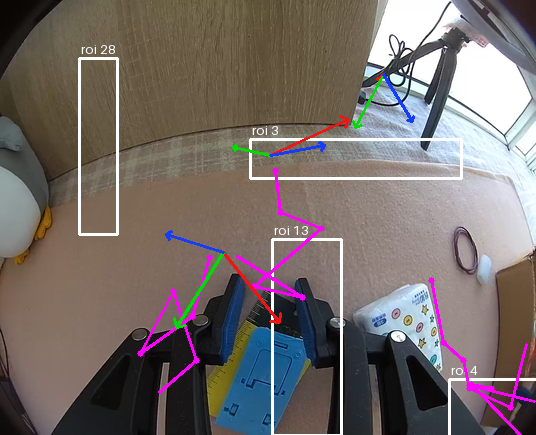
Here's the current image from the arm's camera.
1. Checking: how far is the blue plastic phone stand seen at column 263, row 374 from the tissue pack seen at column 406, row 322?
9.2 centimeters
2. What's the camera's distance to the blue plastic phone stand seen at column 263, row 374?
10.1 centimeters
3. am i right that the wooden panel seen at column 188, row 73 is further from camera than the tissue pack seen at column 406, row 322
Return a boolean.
True
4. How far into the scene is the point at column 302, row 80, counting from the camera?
15.2 centimeters
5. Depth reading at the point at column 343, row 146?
18.6 centimeters
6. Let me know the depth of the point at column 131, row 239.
13.8 centimeters
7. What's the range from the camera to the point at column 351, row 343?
6.1 centimeters
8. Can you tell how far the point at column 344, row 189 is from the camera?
16.5 centimeters
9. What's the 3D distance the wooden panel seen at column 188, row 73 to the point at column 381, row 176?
20.0 centimeters
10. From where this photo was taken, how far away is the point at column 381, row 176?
17.4 centimeters
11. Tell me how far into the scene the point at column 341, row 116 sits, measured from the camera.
18.8 centimeters
